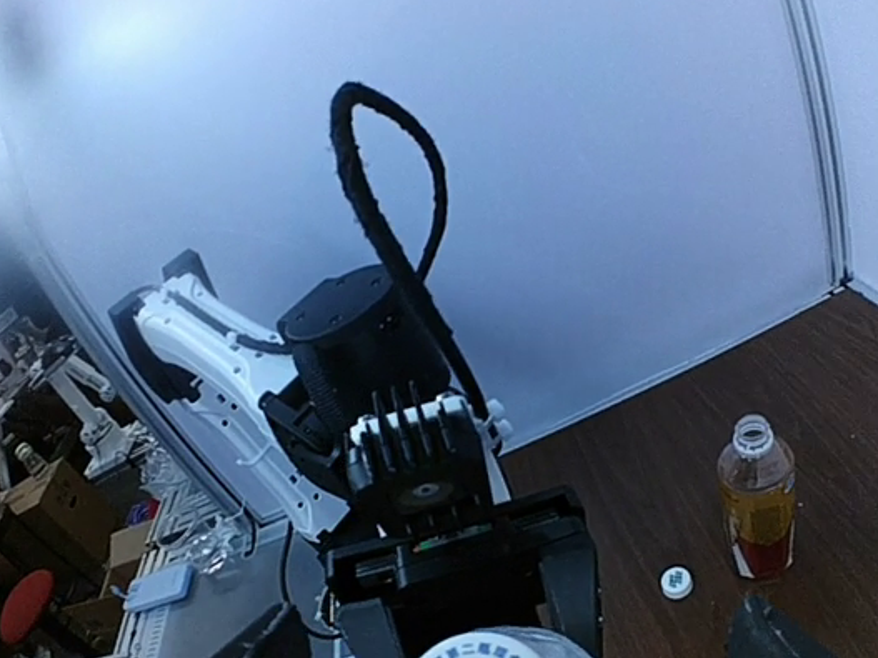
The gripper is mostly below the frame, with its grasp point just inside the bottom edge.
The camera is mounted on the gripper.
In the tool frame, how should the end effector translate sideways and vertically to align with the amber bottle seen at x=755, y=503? right by 191 mm and down by 194 mm
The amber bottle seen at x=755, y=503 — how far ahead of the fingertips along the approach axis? about 256 mm
